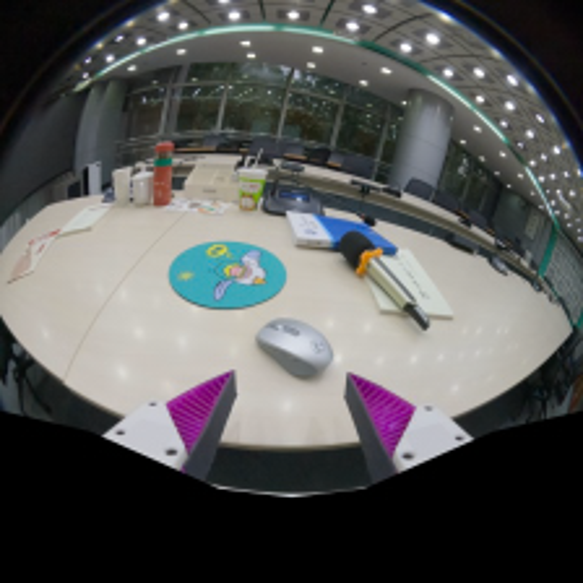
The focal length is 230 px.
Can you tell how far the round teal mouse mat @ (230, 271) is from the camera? approximately 0.4 metres
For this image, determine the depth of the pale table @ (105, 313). approximately 0.3 metres
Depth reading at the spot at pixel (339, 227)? approximately 0.6 metres
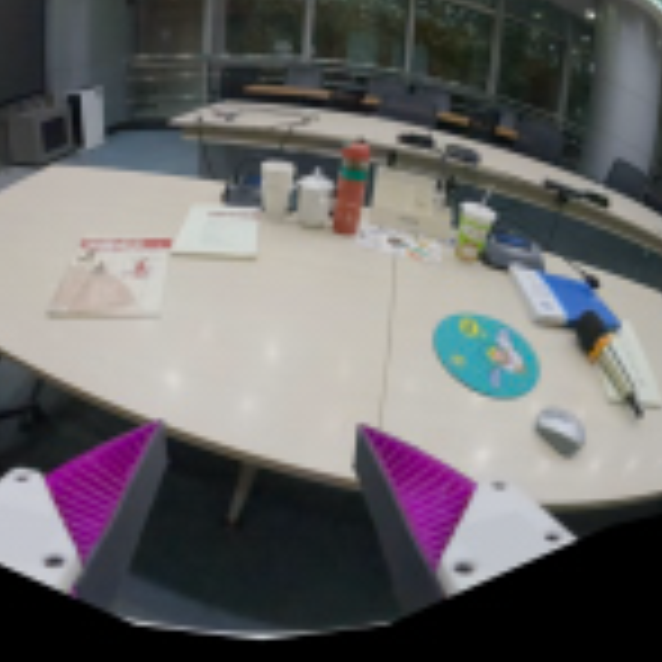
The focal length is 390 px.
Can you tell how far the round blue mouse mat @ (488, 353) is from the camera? approximately 0.7 metres
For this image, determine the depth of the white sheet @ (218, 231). approximately 0.9 metres
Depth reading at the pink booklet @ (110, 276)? approximately 0.7 metres
